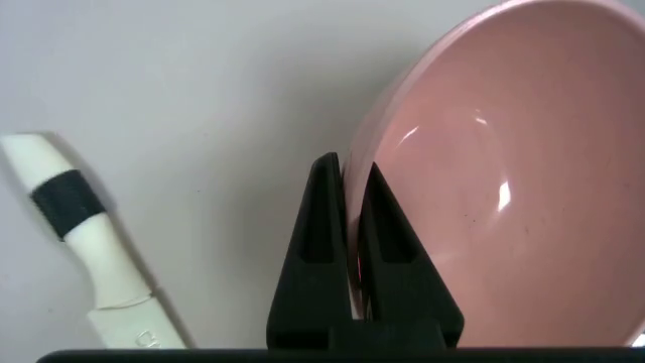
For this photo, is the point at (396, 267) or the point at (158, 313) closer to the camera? The point at (396, 267).
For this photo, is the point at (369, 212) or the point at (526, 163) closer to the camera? The point at (369, 212).
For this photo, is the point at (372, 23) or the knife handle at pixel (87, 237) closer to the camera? The knife handle at pixel (87, 237).
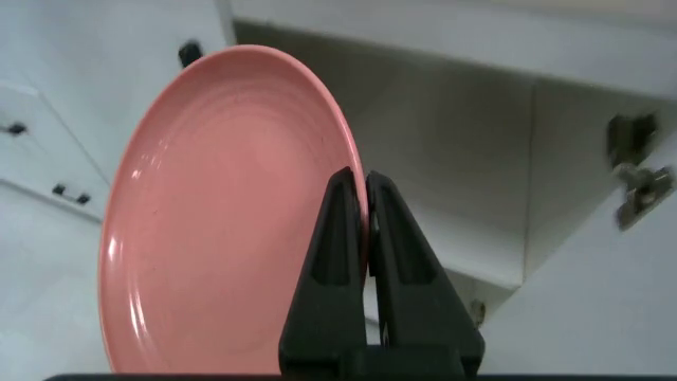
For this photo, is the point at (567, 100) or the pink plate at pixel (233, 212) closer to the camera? The pink plate at pixel (233, 212).
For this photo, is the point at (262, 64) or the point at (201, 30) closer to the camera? The point at (262, 64).
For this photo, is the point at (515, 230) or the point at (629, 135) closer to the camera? The point at (629, 135).
